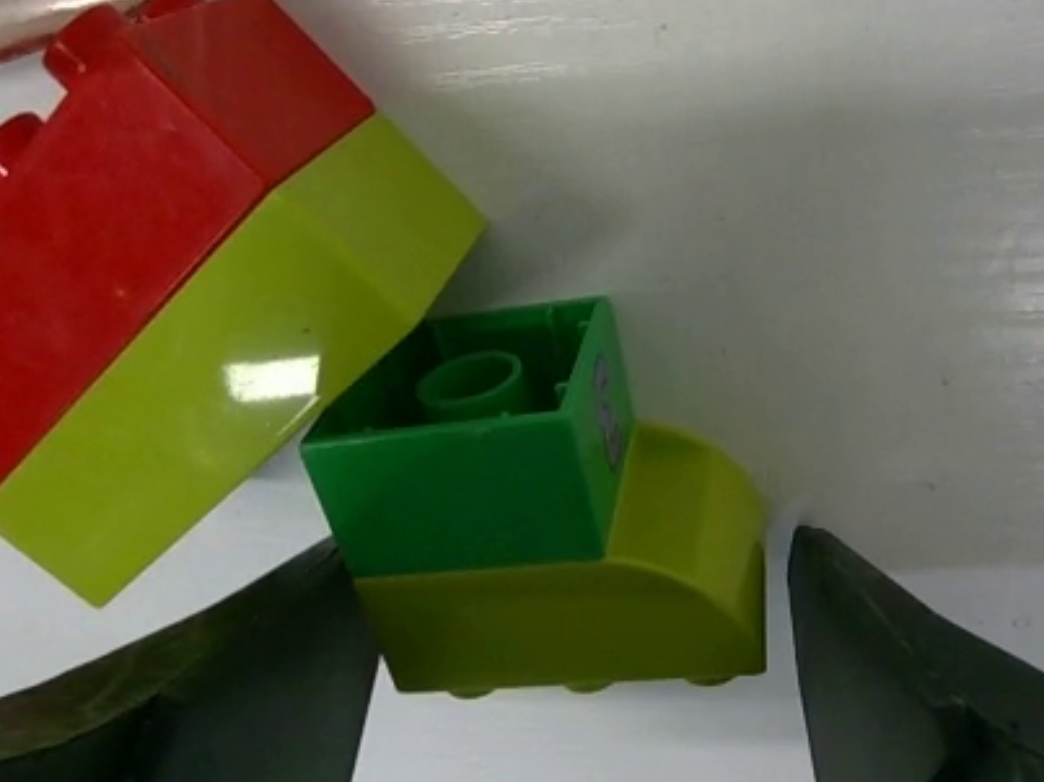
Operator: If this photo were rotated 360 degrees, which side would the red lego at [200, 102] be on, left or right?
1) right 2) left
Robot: 2
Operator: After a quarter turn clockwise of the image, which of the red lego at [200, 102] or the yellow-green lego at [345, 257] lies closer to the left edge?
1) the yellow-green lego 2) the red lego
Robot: 1
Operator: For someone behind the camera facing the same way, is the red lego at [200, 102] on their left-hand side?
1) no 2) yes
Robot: 2
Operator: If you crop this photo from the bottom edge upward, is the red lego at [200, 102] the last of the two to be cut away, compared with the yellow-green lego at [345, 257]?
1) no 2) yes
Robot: 2
